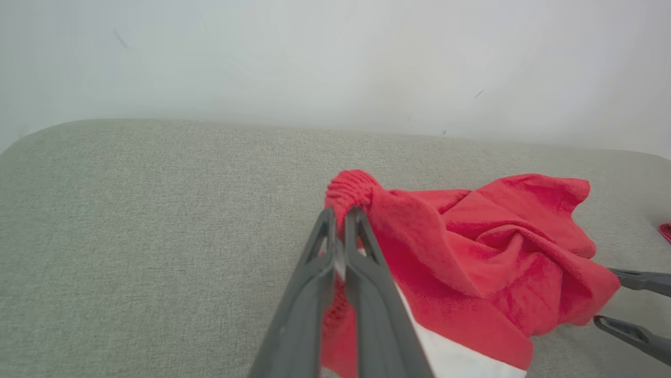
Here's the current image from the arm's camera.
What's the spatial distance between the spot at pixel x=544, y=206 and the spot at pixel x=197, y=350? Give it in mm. 321 mm
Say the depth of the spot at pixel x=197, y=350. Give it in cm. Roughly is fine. 19 cm
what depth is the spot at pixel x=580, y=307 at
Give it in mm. 195 mm
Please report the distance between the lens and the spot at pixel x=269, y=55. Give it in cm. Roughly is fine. 45 cm
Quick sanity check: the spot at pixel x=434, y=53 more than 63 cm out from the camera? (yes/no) no
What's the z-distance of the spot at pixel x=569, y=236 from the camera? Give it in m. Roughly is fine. 0.28 m
